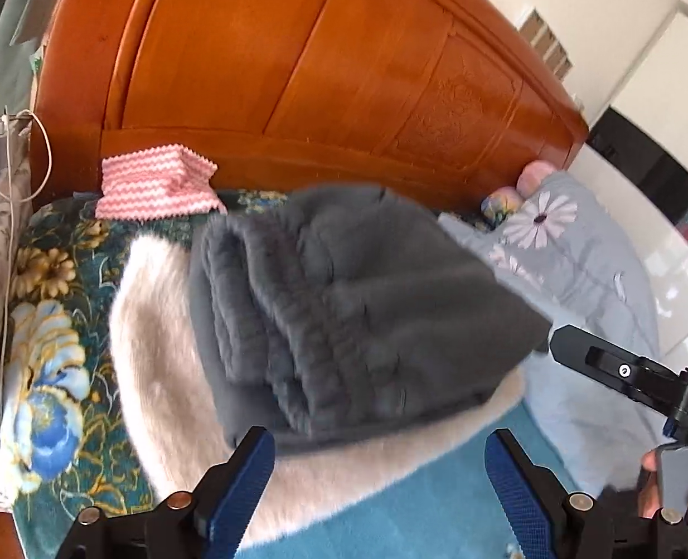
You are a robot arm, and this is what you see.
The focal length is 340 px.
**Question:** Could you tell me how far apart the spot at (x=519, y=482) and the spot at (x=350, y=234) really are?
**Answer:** I'd say 14.2 cm.

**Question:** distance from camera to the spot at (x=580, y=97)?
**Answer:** Approximately 109.0 cm.

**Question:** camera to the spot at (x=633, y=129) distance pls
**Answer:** I'd say 112.6 cm.

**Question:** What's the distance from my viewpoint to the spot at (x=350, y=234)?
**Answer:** Roughly 18.2 cm from the viewpoint.

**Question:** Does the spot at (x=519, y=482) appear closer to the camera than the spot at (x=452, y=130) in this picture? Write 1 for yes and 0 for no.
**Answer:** 1

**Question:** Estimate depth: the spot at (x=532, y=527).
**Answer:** It's roughly 5.7 cm from the lens.

